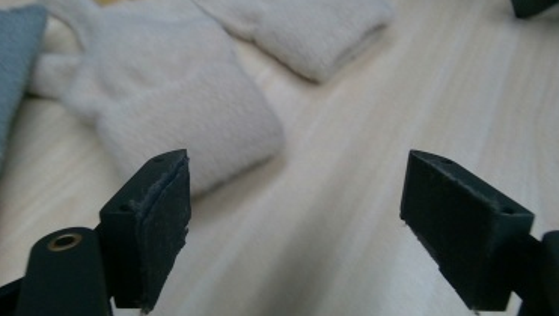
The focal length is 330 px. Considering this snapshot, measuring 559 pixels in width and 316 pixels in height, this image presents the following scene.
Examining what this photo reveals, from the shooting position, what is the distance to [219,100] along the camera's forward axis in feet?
0.493

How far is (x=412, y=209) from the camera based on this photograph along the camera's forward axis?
9.5 cm

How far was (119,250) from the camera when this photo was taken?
0.216 feet

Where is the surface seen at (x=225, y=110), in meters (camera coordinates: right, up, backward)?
(-0.025, 0.022, -0.150)

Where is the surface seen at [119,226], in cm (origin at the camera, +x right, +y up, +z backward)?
(-3.2, -1.4, -6.5)

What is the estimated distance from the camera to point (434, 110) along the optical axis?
182 mm

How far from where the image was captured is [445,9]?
22.8cm

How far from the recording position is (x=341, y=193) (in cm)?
15.4

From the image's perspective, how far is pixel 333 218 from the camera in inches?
5.82

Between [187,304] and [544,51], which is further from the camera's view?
[544,51]

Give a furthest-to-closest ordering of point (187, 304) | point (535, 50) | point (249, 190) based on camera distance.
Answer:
point (535, 50), point (249, 190), point (187, 304)

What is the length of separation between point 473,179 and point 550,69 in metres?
0.183

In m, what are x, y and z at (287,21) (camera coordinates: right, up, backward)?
(0.004, 0.078, -0.185)

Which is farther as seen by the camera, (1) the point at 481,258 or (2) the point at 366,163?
(2) the point at 366,163

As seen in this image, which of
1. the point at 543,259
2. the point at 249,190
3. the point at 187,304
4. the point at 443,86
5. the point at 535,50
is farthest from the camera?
the point at 535,50

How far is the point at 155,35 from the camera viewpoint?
0.159 metres

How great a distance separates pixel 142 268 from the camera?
0.219ft

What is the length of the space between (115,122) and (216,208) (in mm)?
58

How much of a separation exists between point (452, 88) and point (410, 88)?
0.025 meters

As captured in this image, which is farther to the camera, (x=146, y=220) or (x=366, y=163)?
(x=366, y=163)

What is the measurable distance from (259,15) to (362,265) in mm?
148

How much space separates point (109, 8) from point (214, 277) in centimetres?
16.9

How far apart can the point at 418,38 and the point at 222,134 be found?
0.148m
